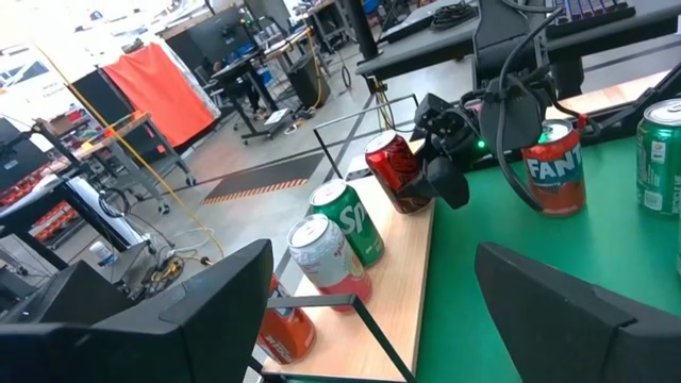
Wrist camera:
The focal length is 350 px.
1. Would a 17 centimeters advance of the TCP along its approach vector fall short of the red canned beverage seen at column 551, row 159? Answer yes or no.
yes
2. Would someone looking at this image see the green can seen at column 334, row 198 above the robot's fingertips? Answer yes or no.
yes
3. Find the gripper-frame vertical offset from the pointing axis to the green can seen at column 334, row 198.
down by 9.8 centimeters
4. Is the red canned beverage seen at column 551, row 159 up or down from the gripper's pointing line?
down
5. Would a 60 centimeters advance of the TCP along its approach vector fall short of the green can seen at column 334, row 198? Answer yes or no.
no
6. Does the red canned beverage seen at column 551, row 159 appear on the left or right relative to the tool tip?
right
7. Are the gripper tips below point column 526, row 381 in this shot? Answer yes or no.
no
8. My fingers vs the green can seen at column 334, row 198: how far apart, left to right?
left by 2.3 centimeters
